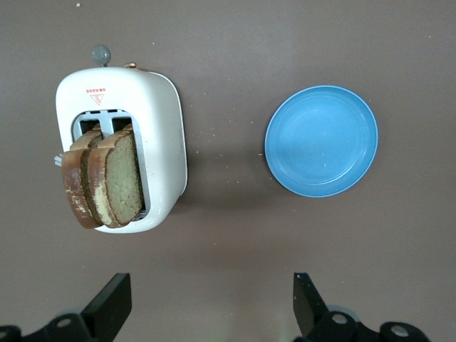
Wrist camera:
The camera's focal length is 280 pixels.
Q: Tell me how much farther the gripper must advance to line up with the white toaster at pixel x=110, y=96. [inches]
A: 7
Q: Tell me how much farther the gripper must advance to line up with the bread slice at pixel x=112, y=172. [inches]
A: 6
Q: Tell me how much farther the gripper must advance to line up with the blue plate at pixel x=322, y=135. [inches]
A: 14
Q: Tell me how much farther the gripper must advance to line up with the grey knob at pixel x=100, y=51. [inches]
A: 7
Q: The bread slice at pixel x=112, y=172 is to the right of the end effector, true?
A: No.
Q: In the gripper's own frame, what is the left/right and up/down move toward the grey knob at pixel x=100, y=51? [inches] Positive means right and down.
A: [-6, -8]
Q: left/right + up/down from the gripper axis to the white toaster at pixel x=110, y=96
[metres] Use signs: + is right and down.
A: [-0.14, -0.14]
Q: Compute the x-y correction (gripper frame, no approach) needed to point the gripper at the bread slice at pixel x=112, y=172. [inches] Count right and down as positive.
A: [-5, -2]
